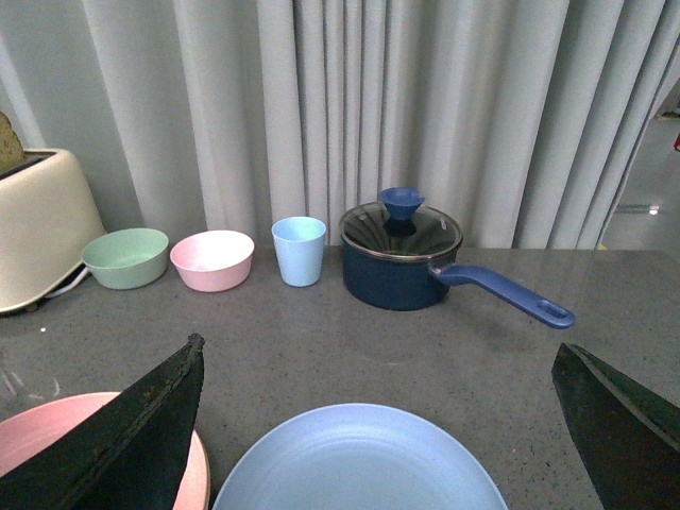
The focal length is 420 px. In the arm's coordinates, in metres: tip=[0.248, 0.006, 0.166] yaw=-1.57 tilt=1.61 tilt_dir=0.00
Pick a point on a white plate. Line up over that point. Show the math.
White plate: at (345, 456)
Spot straight below the gripper: below the picture
Gap right in the picture ~ -0.009 m
Gap up in the picture ~ 0.170 m
Picture right, in the arm's axes = (cos(yaw), sin(yaw)) = (cos(-1.57), sin(-1.57)) = (0.001, -1.000)
Picture up, in the arm's axes = (-sin(yaw), cos(yaw)) = (1.000, 0.001)
Move = gap right * picture right + gap up * picture up = -0.009 * (0.001, -1.000) + 0.170 * (1.000, 0.001) = (0.170, 0.009) m
Goal = tip + move = (0.248, 0.006) + (0.170, 0.009) = (0.418, 0.015) m
Length of the move = sqrt(0.170**2 + 0.009**2) = 0.170 m
Lined up to begin with (within 0.02 m)? 0.170 >= 0.02, so no
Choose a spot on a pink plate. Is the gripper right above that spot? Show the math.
Pink plate: at (34, 429)
Spot straight below the gripper: below the picture
Gap right in the picture ~ -0.288 m
Gap up in the picture ~ 0.183 m
Picture right, in the arm's axes = (cos(yaw), sin(yaw)) = (cos(-1.57), sin(-1.57)) = (0.001, -1.000)
Picture up, in the arm's axes = (-sin(yaw), cos(yaw)) = (1.000, 0.001)
Move = gap right * picture right + gap up * picture up = -0.288 * (0.001, -1.000) + 0.183 * (1.000, 0.001) = (0.183, 0.288) m
Goal = tip + move = (0.248, 0.006) + (0.183, 0.288) = (0.431, 0.294) m
Length of the move = sqrt(0.183**2 + 0.288**2) = 0.341 m
Lined up (within 0.02 m)? 0.341 >= 0.02, so no
